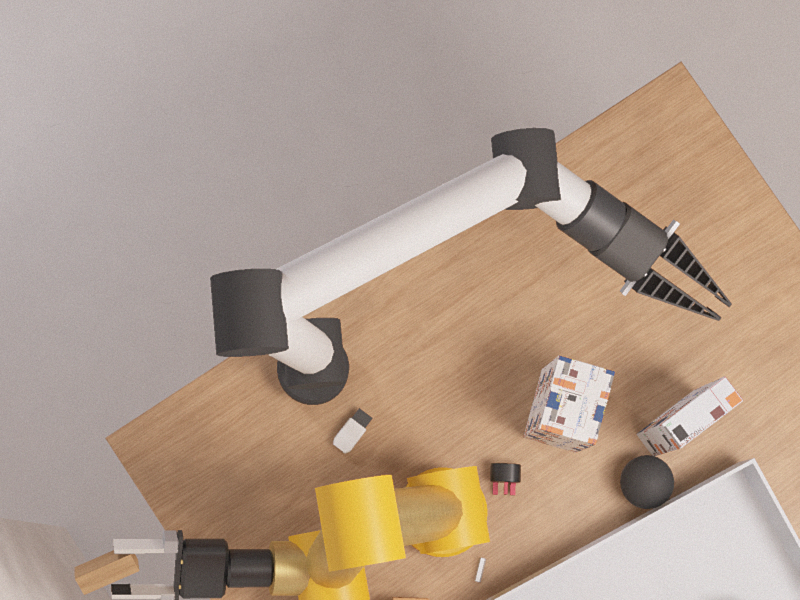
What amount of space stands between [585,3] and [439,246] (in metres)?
1.11

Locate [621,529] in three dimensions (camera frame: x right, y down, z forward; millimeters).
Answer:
(270, 280, 2247)

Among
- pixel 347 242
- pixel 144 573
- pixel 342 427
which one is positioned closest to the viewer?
pixel 347 242

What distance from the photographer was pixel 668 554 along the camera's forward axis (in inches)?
90.58

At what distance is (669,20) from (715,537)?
1289 millimetres

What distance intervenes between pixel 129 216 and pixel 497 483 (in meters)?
1.16

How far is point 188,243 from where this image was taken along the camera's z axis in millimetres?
3211

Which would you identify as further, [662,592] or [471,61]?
[471,61]

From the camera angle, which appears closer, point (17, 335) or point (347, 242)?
point (347, 242)

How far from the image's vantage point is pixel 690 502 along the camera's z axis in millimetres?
2311

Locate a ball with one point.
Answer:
(647,482)

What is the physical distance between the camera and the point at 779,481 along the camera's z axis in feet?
7.62

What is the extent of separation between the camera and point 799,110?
10.833ft

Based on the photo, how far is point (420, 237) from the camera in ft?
6.04

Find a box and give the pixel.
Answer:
[689, 417]

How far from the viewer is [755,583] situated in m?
2.30

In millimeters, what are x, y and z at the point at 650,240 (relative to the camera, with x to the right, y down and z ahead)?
(273, -65, 2002)

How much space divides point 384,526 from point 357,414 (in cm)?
35.4

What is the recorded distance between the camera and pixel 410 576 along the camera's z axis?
2.28m
